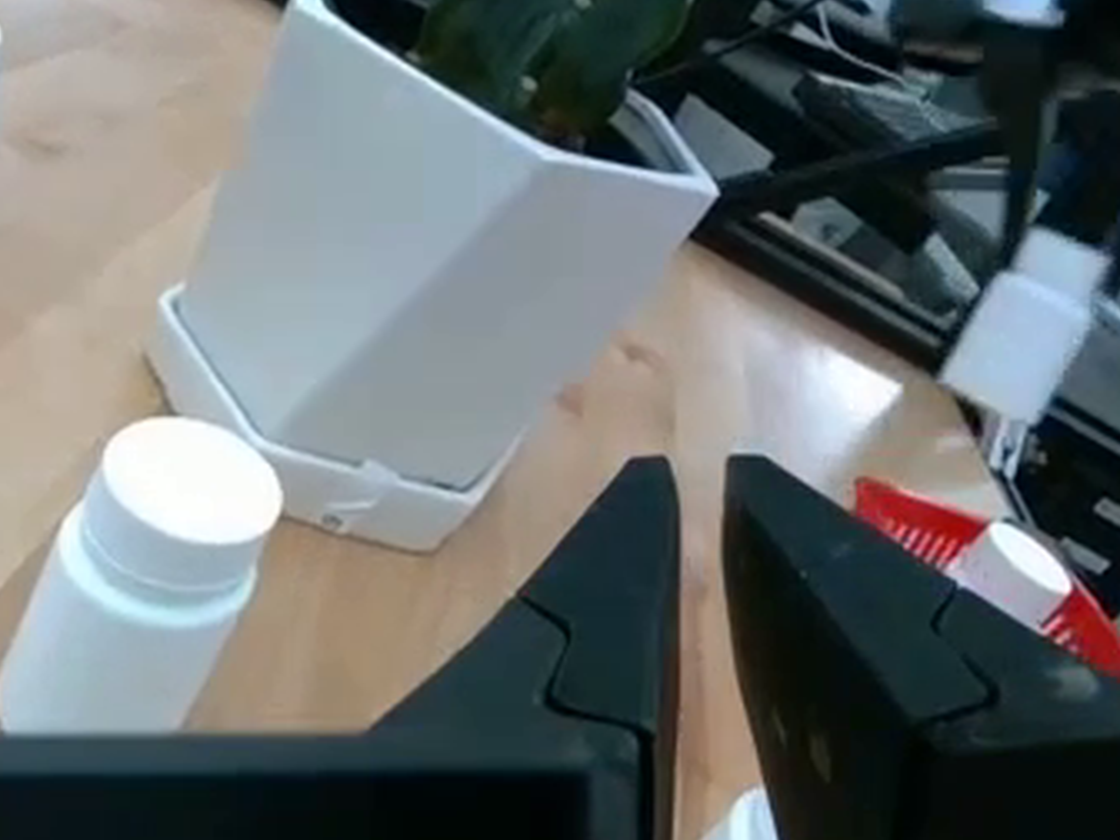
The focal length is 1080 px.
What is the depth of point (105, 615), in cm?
20.6
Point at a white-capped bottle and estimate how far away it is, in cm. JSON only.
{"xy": [151, 571], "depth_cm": 20.4}
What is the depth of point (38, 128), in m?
0.431
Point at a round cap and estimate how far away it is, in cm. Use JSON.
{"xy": [178, 511], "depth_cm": 20.4}
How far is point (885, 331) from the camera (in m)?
0.785
